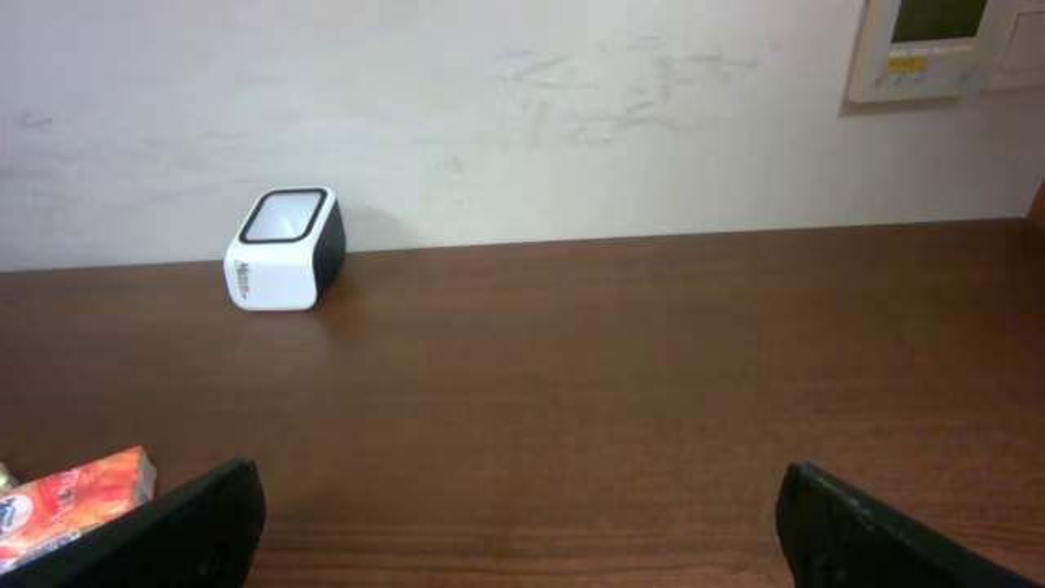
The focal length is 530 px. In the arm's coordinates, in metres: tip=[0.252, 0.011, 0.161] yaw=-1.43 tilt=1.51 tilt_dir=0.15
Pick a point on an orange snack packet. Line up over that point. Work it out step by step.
Orange snack packet: pixel (56, 507)
Spot straight below the gripper: below the image
Gap right in the image ≈ -0.262 m
Gap up in the image ≈ 0.125 m
Image right, in the arm's axes = (cos(yaw), sin(yaw)) = (cos(-1.43), sin(-1.43)) = (0.140, -0.990)
Image up, in the arm's axes = (-sin(yaw), cos(yaw)) = (0.990, 0.140)
Move = gap right * image right + gap up * image up = -0.262 * (0.140, -0.990) + 0.125 * (0.990, 0.140) = (0.087, 0.277) m
New position = tip + move = (0.252, 0.011) + (0.087, 0.277) = (0.339, 0.288) m
Length of the move = sqrt(0.087^2 + 0.277^2) = 0.290 m
Already lined up (within 0.02 m)? 0.290 >= 0.02, so no
